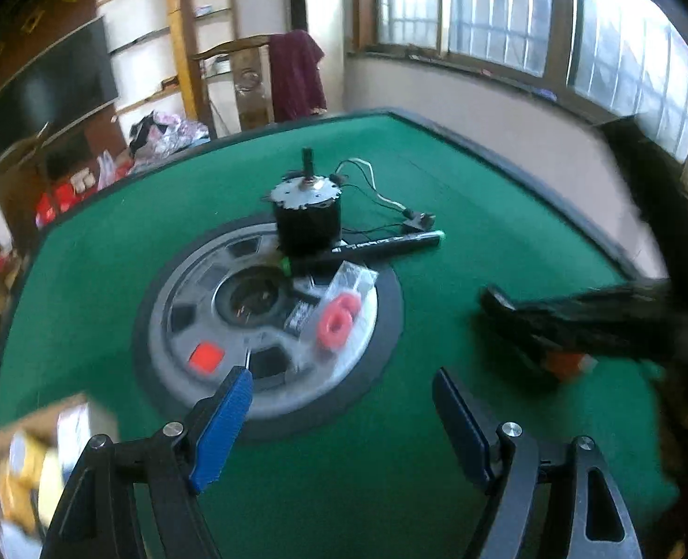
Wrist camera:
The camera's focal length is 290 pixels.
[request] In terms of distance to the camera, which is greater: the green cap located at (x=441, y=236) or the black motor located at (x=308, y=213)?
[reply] green cap
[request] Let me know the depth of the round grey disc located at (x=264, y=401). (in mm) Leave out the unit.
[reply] 162
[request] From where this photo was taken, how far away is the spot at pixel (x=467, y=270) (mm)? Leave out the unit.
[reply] 237
